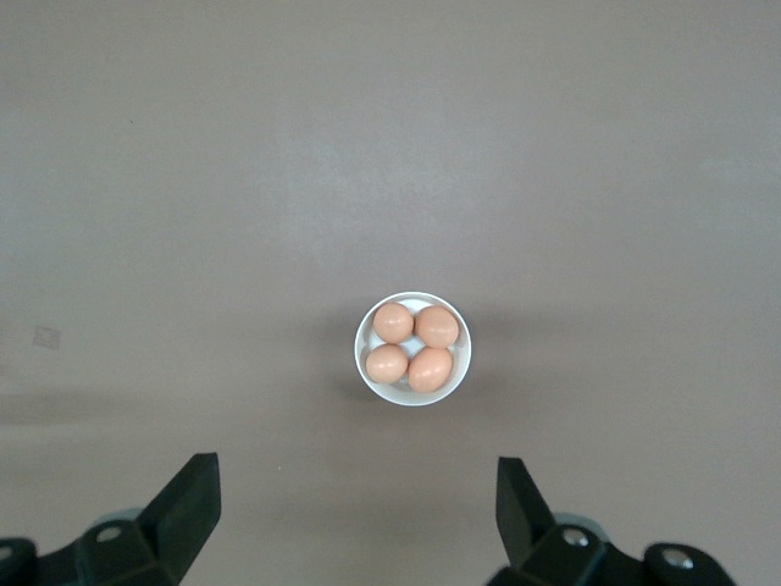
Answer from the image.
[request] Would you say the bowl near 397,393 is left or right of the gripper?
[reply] right
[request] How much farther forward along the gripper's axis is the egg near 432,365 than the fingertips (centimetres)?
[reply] 31.9
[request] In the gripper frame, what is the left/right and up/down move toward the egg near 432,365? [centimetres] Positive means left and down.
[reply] [-5.4, 5.0]
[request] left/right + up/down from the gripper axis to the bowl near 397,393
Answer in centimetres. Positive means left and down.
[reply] [-1.8, 8.2]
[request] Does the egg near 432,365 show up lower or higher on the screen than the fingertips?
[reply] higher
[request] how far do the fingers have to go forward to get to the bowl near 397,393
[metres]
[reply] 0.326
